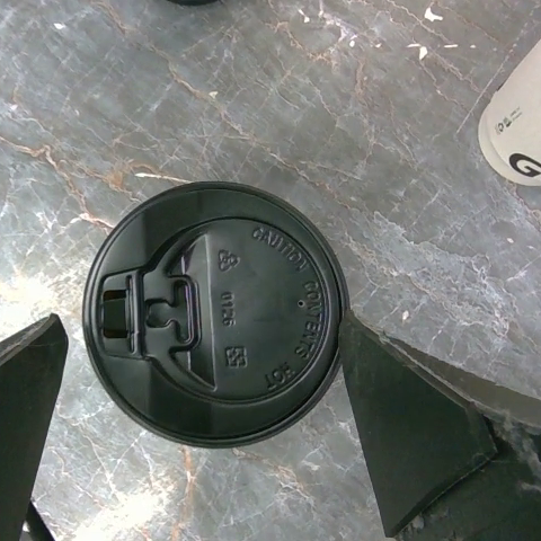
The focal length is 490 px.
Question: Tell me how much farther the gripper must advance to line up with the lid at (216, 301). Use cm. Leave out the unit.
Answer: 1

